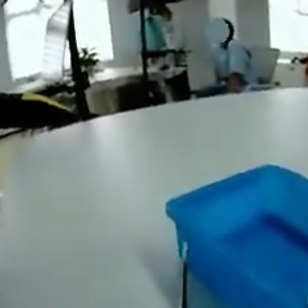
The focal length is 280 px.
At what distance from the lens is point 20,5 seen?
345.4 cm

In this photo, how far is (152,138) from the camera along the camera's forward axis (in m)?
0.530

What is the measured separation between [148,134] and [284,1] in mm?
5406

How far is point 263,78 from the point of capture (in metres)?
2.153

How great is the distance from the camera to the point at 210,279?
178 millimetres

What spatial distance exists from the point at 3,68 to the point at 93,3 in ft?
5.397

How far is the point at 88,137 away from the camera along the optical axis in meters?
0.597

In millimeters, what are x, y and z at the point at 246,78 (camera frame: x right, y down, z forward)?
(711, -609, 2087)

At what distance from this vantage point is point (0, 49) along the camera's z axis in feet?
11.631

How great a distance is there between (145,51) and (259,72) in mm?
988

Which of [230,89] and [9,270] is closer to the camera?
[9,270]

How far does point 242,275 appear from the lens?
13.8 centimetres

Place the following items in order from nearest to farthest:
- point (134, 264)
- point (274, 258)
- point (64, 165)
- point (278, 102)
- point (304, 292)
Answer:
point (304, 292) < point (274, 258) < point (134, 264) < point (64, 165) < point (278, 102)

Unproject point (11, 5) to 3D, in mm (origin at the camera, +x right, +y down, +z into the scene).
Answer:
(-2144, -2272, 3396)

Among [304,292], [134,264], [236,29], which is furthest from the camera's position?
[236,29]

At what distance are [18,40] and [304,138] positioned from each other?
424.9 centimetres

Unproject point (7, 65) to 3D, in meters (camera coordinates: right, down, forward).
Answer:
(-2.187, -1.373, 3.656)

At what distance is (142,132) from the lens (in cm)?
57.9

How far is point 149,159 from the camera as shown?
434 mm

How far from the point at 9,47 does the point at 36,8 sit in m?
0.685

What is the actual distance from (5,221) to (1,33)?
13.964 ft

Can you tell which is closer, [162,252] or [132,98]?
[162,252]

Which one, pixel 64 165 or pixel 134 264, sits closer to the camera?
pixel 134 264
